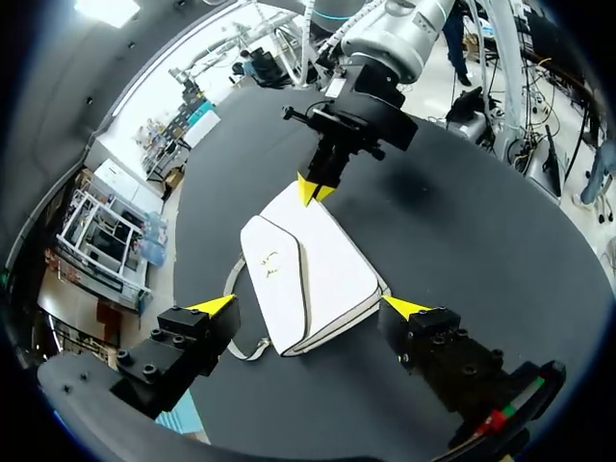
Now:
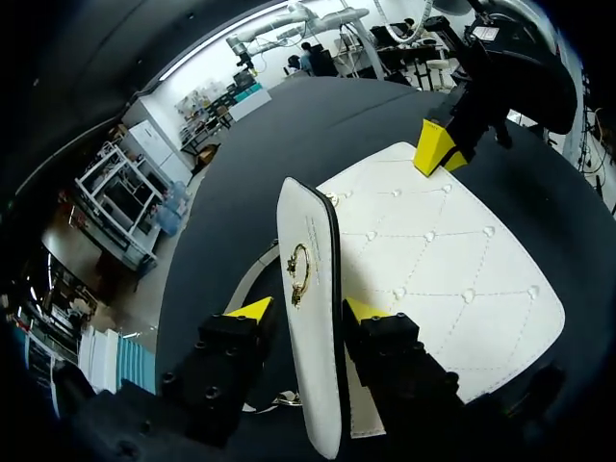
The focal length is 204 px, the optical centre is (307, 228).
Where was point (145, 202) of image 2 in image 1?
[126, 240]
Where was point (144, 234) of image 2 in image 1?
[133, 271]
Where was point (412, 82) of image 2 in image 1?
hidden
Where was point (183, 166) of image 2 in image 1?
[153, 196]
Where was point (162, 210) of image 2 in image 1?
[144, 243]
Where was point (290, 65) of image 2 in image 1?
[235, 73]
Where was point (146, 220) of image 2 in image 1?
[132, 257]
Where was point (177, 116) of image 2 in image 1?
[136, 148]
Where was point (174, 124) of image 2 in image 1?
[135, 156]
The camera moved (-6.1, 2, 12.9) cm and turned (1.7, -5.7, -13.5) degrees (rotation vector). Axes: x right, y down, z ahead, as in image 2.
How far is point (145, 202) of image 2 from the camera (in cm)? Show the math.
Match in image 1: (126, 240)
Lens distortion: too large to triangulate
Estimated depth ≈ 278.9 cm
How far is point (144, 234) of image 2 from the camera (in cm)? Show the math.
Match in image 1: (133, 271)
Lens distortion: too large to triangulate
Estimated depth ≈ 272.0 cm
